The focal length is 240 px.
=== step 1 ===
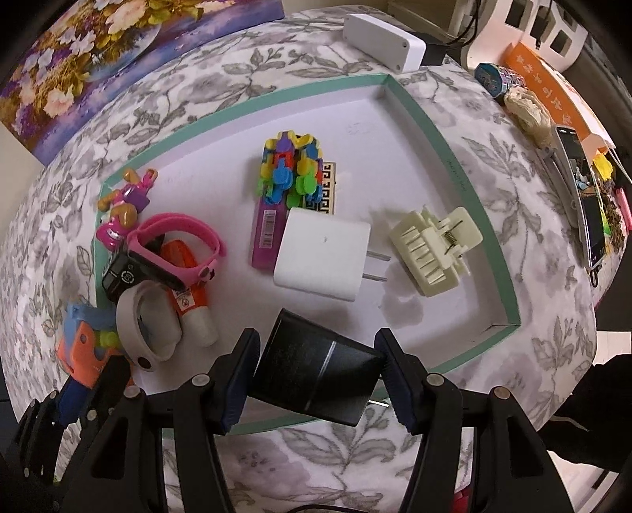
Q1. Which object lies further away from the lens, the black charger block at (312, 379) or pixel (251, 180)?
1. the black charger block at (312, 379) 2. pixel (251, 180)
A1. 2.

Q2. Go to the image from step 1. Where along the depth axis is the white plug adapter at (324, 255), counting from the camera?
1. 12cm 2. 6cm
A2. 1.

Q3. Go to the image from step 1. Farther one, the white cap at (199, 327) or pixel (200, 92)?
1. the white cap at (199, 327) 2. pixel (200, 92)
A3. 2.

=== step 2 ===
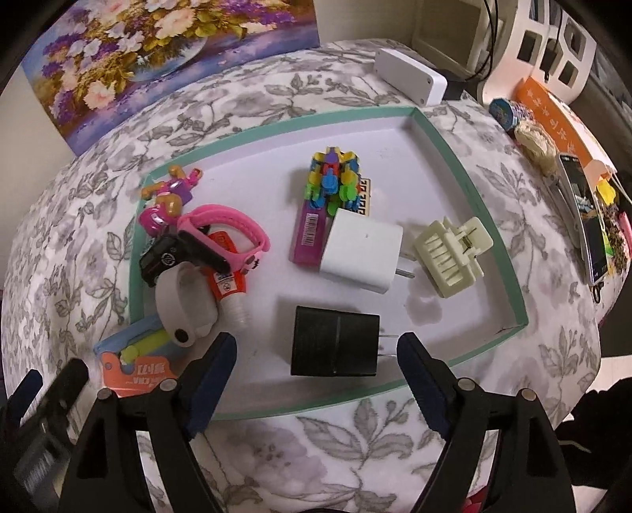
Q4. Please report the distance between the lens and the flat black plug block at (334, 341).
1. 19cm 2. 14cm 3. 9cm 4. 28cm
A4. 2.

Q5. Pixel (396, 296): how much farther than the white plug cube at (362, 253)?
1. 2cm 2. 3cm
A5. 2.

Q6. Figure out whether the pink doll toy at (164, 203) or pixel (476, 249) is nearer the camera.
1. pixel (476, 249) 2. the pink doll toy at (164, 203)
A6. 1.

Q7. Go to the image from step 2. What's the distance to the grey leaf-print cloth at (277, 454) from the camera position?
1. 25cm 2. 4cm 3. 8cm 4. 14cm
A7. 4.

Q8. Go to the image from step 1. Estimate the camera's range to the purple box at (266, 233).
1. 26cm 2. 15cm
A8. 2.

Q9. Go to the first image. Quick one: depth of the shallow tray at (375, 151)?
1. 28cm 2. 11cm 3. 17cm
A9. 3.

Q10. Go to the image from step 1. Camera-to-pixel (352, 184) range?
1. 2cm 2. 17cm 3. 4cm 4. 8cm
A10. 2.

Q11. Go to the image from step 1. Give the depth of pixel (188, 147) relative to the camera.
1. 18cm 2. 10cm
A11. 1.

